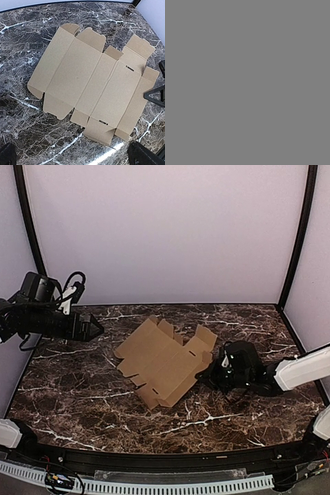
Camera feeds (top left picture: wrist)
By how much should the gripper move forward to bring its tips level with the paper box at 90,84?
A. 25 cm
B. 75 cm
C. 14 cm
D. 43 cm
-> A
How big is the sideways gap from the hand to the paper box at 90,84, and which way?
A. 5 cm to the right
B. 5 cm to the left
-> A
